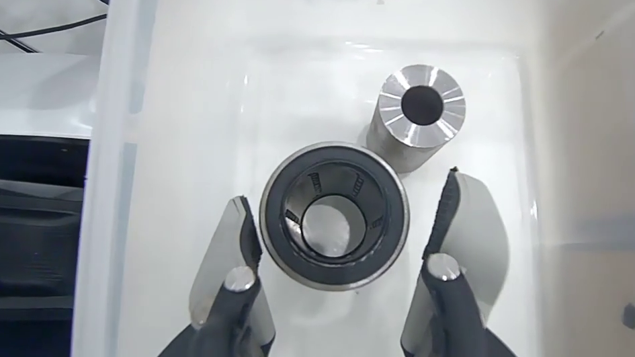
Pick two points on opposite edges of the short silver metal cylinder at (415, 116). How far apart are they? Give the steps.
Real span ≈ 3.6 cm
Edges: (381, 89), (447, 142)
Span in the image = √((447 − 381)² + (142 − 89)²) = 85 px
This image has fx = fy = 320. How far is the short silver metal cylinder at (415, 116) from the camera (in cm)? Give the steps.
Depth = focal length × real span ÷ span in the image = 320 × 3.6 ÷ 85 = 13.6 cm
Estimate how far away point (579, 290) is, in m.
0.15
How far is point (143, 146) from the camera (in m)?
0.10
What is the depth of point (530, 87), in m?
0.19
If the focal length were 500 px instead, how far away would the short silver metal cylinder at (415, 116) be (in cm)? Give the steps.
Depth = focal length × real span ÷ span in the image = 500 × 3.6 ÷ 85 = 21.2 cm
